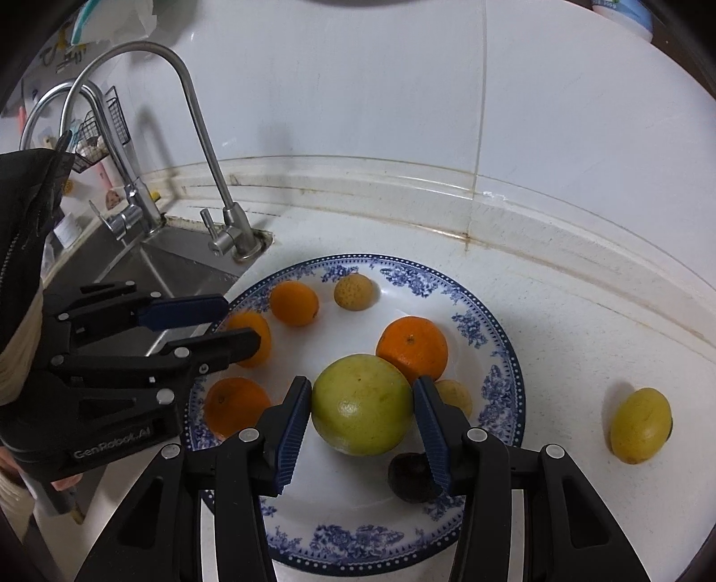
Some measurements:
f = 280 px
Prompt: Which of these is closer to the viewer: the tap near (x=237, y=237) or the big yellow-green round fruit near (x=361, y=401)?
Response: That's the big yellow-green round fruit.

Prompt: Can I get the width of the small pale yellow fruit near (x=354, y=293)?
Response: I'd say 2.9 cm.

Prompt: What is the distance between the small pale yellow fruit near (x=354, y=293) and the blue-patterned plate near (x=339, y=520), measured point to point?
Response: About 14.2 cm apart.

